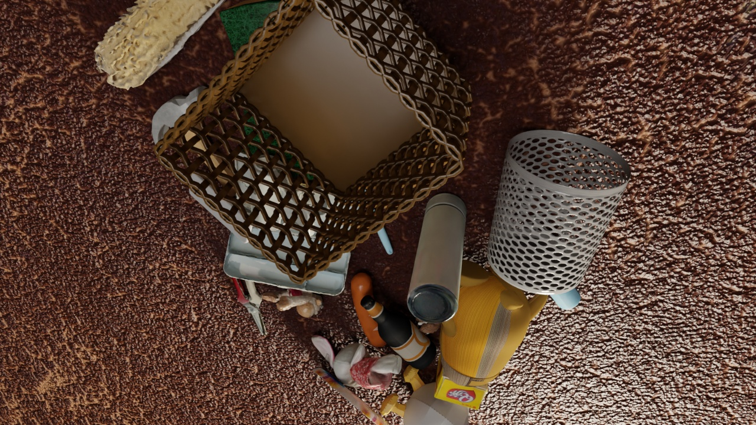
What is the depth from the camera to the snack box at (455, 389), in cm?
97.7
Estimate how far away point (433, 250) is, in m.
0.741
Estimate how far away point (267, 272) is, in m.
0.869
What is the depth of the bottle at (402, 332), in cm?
96.8
